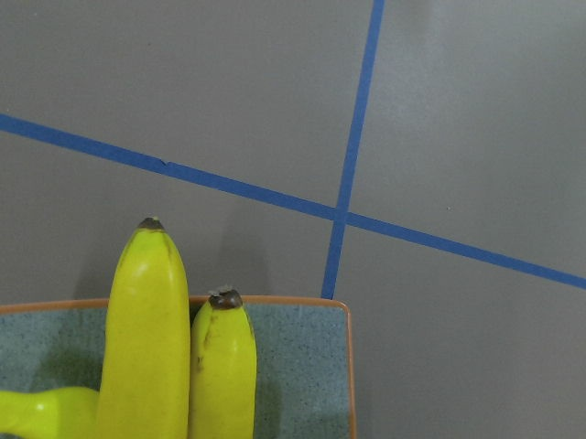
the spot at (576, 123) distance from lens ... 43.4 centimeters
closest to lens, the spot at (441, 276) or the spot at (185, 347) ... the spot at (185, 347)
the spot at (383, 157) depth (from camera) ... 35.1 centimeters
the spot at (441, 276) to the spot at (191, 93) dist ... 24.4 centimeters
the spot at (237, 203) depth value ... 30.5 centimeters
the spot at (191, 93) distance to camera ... 30.5 centimeters
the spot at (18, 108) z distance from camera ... 26.7 centimeters
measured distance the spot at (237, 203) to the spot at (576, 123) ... 36.6 centimeters
